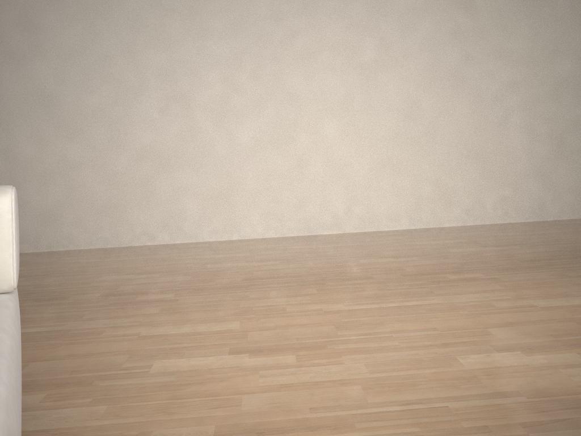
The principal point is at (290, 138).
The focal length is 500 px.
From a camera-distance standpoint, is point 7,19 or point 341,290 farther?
point 7,19

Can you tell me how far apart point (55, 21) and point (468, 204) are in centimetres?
374

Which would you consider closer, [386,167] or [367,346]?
[367,346]

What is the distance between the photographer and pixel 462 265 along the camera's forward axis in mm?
2658

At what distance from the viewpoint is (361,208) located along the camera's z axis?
13.5ft

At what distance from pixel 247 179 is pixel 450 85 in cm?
190

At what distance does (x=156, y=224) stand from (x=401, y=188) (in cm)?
204

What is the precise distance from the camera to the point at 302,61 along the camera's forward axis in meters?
4.17

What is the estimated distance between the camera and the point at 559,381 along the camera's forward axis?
4.17ft

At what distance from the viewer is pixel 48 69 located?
4.05 meters

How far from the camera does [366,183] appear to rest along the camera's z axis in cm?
414

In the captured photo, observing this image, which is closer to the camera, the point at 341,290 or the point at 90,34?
the point at 341,290

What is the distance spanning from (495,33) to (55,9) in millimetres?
3698

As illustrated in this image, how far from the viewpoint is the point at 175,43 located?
13.5 feet

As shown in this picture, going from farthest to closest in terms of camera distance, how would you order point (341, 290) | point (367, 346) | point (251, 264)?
point (251, 264), point (341, 290), point (367, 346)

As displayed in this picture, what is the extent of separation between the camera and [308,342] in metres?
1.64

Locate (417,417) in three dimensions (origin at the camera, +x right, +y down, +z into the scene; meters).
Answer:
(0.29, 0.64, 1.13)

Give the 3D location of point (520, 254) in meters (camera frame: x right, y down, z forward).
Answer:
(1.33, 0.67, 2.89)

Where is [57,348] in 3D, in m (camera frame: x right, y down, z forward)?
(-0.80, 0.72, 1.71)

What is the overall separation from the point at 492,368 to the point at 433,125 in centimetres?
300

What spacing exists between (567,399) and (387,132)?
3.08 metres

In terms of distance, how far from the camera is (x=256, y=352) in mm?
1579

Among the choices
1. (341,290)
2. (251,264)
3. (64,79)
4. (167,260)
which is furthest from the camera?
(64,79)
